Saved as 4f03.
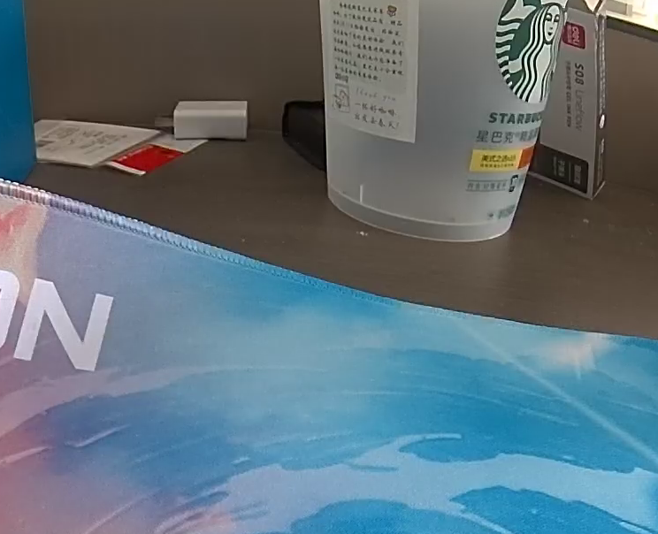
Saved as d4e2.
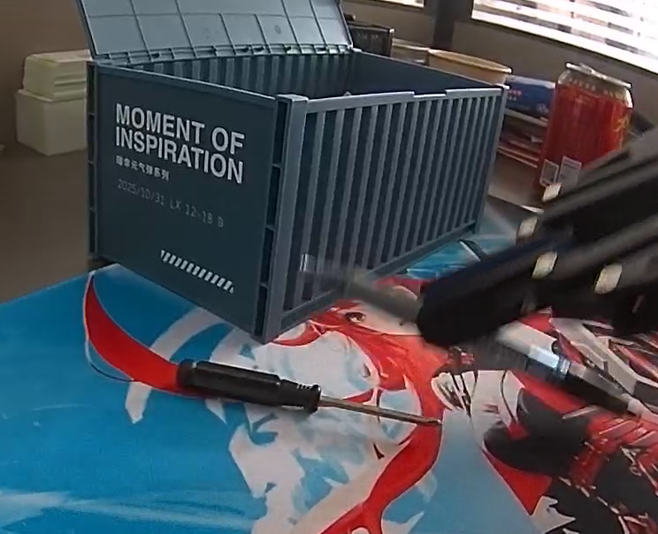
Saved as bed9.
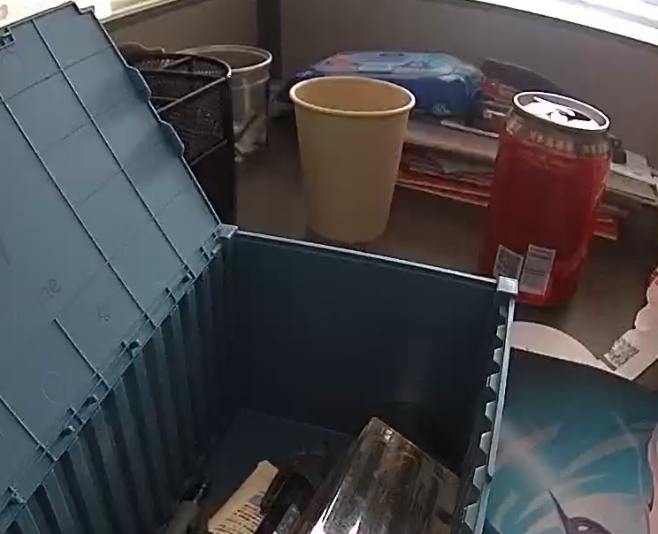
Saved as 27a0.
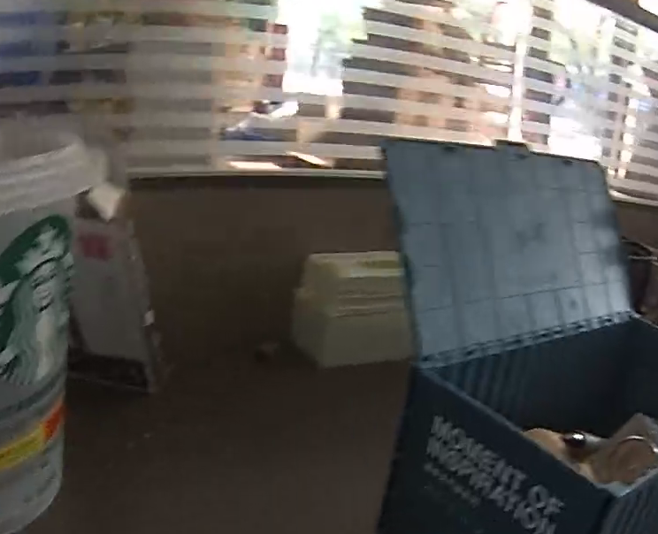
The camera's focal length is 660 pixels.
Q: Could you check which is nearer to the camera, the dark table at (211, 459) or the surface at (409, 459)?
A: the surface at (409, 459)
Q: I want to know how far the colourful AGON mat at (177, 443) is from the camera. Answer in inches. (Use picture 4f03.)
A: 7.4in
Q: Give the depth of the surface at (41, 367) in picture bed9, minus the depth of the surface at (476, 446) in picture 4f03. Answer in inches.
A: -1.7in
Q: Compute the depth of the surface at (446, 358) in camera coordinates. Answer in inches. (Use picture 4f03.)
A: 9.6in
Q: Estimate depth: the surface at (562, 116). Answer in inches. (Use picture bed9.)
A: 13.3in
